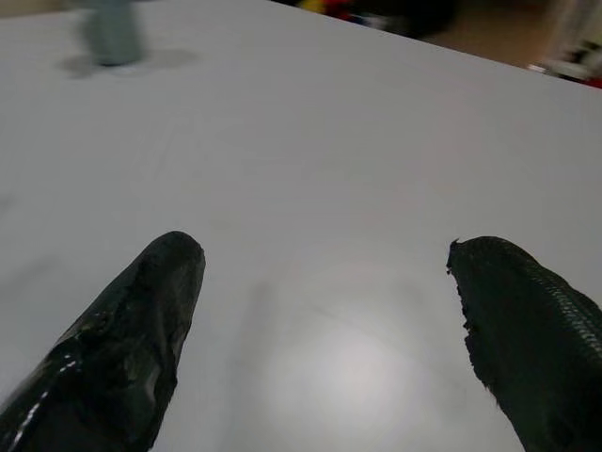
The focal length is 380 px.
Prompt: Report the point-to-point distance between the spot at (571, 291) and the spot at (549, 288). I need it in cm.
Response: 0.4

Prompt: how far away is the spot at (242, 431) from the camera in this shot
I need it in cm.
Response: 15.1

Prompt: Need the closer of the spot at (239, 365) and the spot at (549, 288) to the camera.
Response: spot at (549, 288)

Prompt: How far does the camera sit from the spot at (275, 390) in cm?
Response: 16.5

Prompt: Please report the distance between the lens and the spot at (288, 358). I need it in cm.
Response: 17.6

